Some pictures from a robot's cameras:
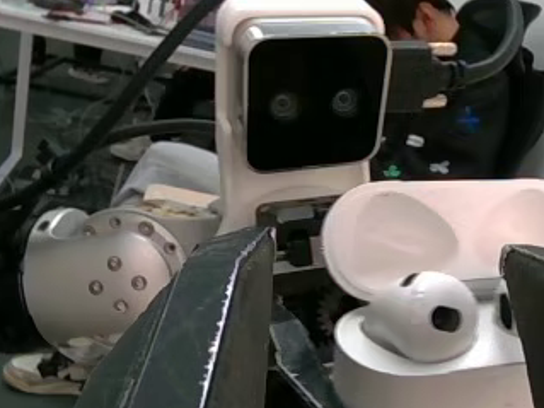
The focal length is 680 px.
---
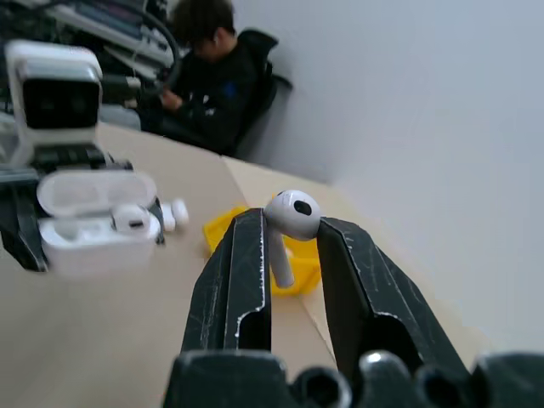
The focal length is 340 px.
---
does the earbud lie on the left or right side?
left
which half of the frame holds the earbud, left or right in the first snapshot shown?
right
